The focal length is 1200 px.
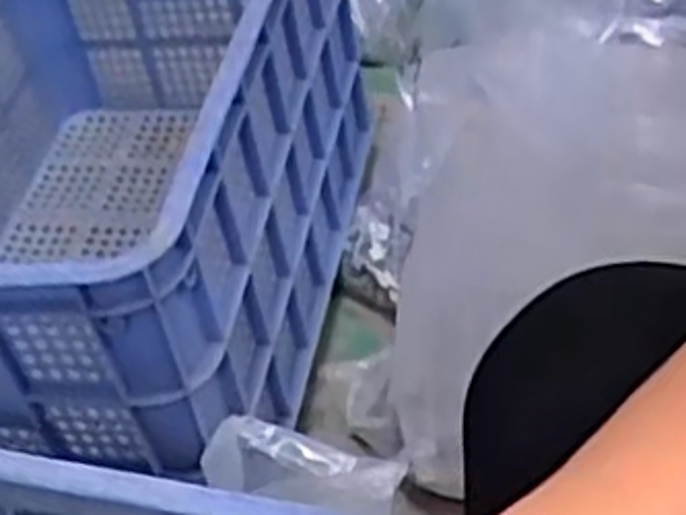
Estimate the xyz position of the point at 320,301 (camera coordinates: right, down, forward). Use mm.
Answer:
(-19, 37, 1001)

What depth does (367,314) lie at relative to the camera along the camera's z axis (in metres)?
1.037

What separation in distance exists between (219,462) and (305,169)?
0.323m

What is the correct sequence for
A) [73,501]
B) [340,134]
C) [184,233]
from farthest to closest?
[340,134]
[184,233]
[73,501]

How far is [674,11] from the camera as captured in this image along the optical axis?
3.386ft

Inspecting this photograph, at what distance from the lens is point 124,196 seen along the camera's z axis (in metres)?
1.140

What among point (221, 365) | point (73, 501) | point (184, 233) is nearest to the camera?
point (73, 501)

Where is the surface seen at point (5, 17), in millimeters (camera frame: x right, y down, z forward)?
(-312, -222, 1100)

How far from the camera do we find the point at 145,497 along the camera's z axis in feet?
1.916

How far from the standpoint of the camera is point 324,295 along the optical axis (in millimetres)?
1005

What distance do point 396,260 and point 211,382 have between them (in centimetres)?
31.6

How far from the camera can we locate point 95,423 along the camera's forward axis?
77.1cm

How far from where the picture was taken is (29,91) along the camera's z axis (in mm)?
1149

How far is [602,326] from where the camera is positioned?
0.450m

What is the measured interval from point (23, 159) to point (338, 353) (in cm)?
36.5

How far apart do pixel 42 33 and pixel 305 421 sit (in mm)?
454

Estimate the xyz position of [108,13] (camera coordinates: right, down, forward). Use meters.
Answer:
(-0.223, -0.232, 1.136)

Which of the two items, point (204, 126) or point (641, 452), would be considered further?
point (204, 126)

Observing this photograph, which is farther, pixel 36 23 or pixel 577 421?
pixel 36 23

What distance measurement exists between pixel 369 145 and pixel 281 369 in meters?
0.342

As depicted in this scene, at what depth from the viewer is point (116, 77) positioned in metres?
1.176

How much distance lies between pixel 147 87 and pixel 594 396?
813 mm

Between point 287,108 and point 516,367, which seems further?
point 287,108
